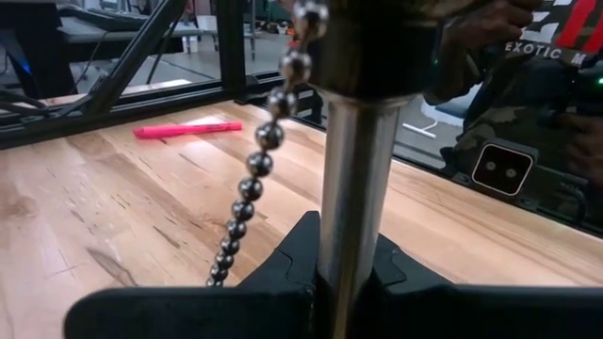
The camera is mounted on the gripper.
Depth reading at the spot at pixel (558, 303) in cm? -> Roughly 3.6 cm.
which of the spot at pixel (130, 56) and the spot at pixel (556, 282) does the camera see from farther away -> The spot at pixel (130, 56).
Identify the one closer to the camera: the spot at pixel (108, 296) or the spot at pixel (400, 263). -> The spot at pixel (108, 296).
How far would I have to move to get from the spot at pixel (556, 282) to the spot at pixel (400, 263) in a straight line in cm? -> Roughly 27.0 cm.
